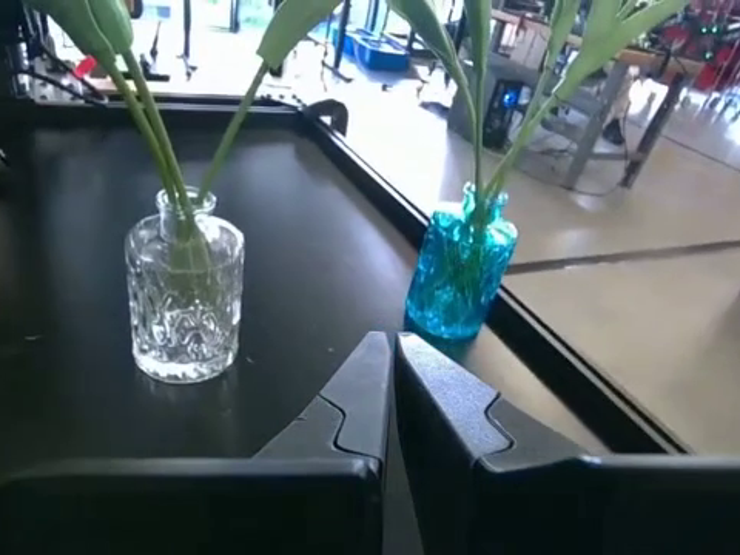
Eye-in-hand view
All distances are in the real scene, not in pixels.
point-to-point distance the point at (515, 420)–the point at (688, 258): 118.9 inches
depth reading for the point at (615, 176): 136.9 inches
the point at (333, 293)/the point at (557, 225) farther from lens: the point at (557, 225)
